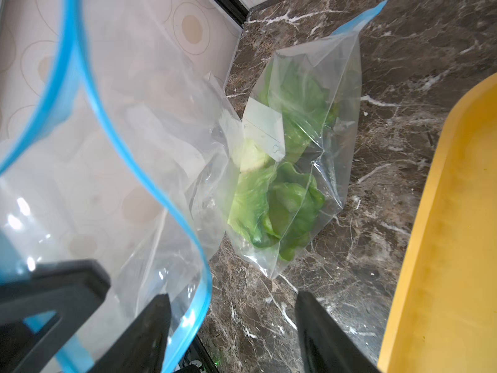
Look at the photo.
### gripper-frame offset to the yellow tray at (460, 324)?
21.2 cm right, 10.8 cm down, 5.9 cm forward.

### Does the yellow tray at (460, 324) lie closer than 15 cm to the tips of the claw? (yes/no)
No.

